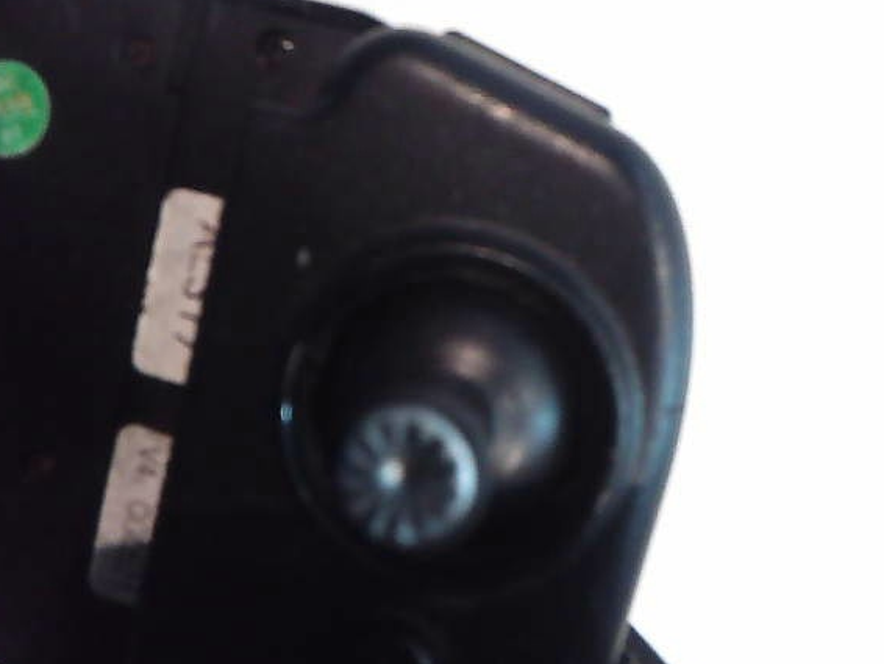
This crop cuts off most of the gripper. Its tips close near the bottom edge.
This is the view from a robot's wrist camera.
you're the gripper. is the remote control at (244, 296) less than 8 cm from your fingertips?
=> yes
